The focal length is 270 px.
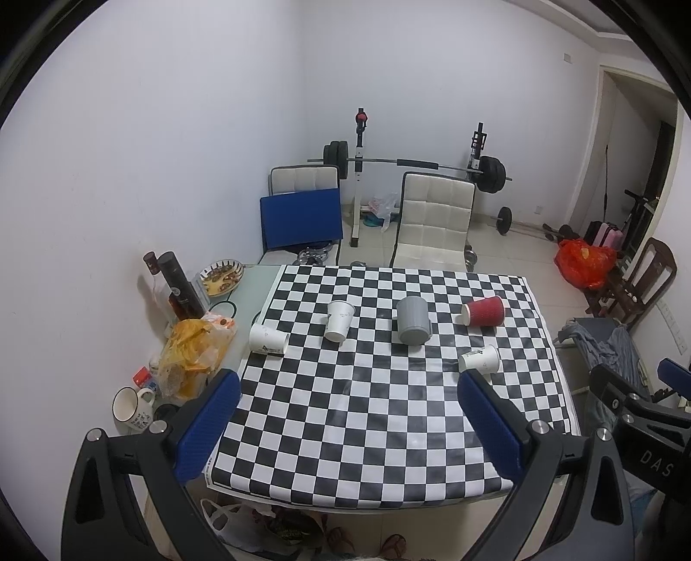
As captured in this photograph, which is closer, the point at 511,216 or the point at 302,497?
the point at 302,497

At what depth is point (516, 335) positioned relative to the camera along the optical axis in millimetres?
668

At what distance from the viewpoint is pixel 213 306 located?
767 millimetres

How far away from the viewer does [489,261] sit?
2051mm

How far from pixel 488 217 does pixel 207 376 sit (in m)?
2.853

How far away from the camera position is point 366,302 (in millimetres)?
772

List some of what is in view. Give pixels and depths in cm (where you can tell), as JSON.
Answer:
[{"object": "white mug", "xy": [130, 404]}, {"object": "white paper cup", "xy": [339, 320], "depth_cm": 65.4}, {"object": "yellow bag", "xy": [194, 358], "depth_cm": 44.6}, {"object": "grey mug", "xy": [413, 320], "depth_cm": 62.3}, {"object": "checkered table", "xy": [389, 423], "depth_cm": 51.9}, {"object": "dark bottle", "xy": [179, 285], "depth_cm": 57.6}]

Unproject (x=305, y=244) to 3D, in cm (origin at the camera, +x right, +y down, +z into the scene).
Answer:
(-23.8, -27.4, 148.9)

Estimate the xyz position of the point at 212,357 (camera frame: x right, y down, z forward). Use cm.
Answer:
(-27.9, 13.7, 49.2)

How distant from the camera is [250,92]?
92.5 centimetres

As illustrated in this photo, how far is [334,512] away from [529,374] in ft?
1.957

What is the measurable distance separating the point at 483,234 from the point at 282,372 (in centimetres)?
242.3

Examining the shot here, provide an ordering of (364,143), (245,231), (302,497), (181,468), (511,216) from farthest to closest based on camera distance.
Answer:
(511,216) → (364,143) → (245,231) → (302,497) → (181,468)

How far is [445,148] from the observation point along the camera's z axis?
1989mm

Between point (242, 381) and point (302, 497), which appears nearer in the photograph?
point (302, 497)

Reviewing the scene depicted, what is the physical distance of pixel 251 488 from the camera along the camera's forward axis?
40.7 centimetres

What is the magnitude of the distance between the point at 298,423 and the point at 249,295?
44.3 centimetres

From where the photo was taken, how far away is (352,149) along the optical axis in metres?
2.047
